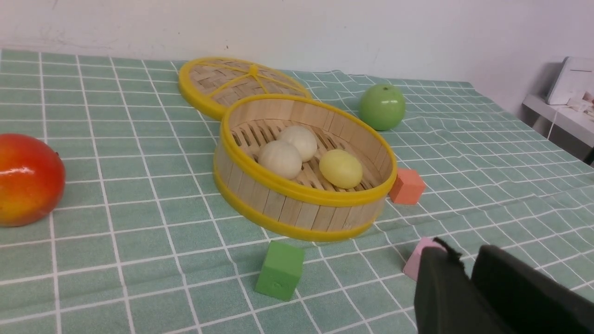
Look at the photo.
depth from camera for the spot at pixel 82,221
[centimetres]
38.7 centimetres

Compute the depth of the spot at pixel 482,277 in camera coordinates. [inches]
4.1 inches

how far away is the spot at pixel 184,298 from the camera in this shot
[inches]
13.8 inches

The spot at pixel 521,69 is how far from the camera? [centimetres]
120.8 centimetres

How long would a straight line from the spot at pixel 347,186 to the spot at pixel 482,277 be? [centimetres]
39.2 centimetres

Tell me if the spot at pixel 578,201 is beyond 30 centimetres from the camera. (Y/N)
Y

